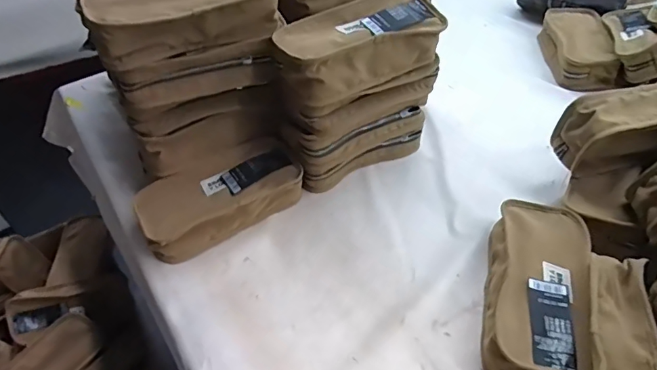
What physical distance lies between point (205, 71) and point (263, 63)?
64 mm

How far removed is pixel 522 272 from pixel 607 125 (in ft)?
0.59

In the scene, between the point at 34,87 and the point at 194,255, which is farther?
the point at 34,87

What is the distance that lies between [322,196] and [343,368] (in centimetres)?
22.8

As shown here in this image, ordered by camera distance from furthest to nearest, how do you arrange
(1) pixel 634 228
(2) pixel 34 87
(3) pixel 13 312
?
(2) pixel 34 87
(3) pixel 13 312
(1) pixel 634 228

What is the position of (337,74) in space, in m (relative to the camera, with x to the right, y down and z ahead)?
(0.009, -0.111, 0.451)

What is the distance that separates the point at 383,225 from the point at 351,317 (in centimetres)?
13.3

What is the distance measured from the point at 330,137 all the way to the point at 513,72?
17.03 inches

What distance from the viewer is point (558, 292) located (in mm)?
412

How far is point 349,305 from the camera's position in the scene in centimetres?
46.5

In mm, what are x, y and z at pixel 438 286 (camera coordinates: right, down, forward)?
(116, 107, 473)

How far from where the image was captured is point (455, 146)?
2.096 ft

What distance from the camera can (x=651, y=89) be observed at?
0.50 metres

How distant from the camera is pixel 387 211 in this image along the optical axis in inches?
22.09

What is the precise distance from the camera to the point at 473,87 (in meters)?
0.74

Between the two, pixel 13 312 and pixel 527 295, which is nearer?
pixel 527 295

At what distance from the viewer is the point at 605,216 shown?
47.7 centimetres

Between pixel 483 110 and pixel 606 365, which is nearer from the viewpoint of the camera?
pixel 606 365

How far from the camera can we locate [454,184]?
58.7 cm

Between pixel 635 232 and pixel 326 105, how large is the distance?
346 millimetres

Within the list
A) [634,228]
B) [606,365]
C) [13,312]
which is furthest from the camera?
[13,312]

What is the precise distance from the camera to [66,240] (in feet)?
3.09

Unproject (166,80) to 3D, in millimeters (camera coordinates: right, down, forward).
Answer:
(-171, -110, 474)
